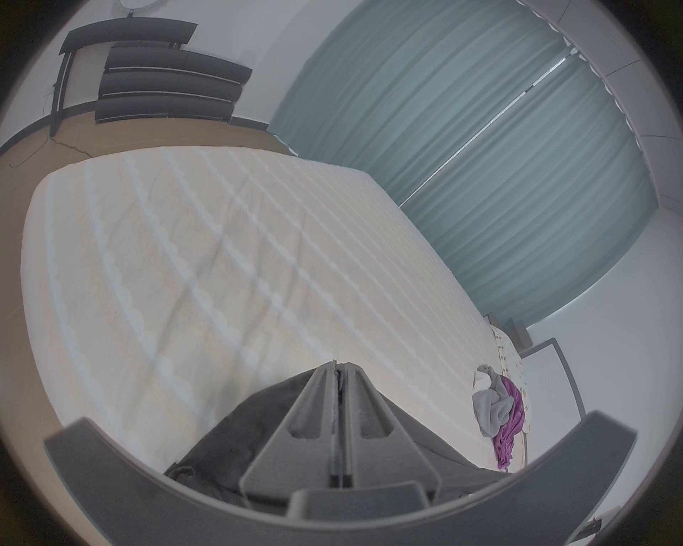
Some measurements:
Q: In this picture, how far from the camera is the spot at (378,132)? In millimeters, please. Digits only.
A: 1285
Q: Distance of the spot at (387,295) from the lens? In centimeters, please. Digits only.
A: 44.2
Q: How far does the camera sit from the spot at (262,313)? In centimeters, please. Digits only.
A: 22.6
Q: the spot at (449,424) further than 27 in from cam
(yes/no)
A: No
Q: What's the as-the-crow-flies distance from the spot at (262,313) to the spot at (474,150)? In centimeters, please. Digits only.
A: 165.6
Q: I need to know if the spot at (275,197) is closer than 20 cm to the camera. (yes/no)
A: No
